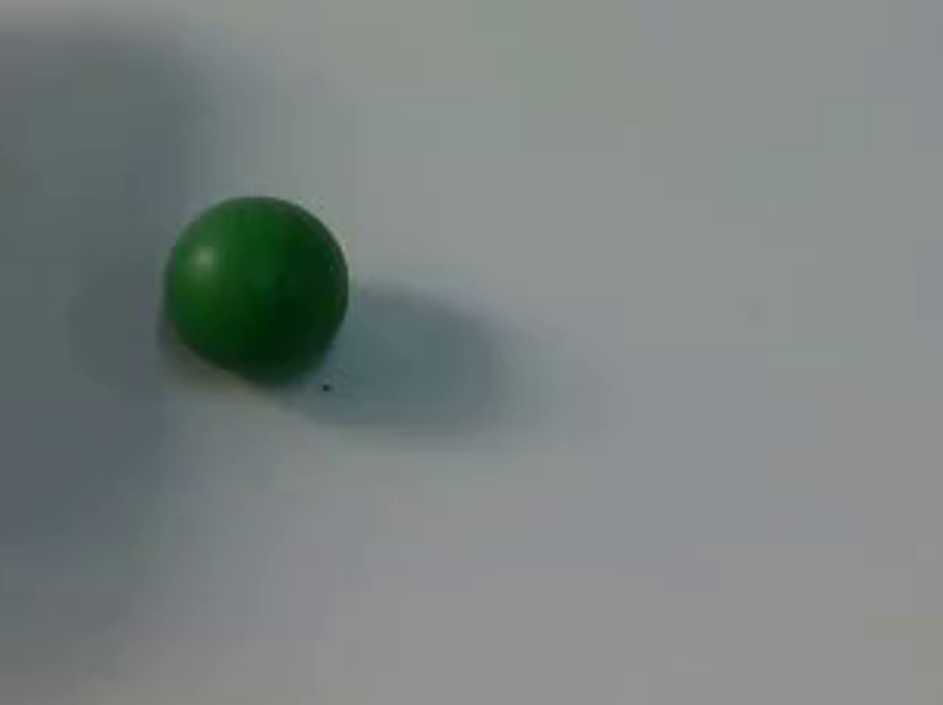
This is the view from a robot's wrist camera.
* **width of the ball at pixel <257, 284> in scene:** 1.7 inches
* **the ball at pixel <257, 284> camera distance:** 17.0 inches
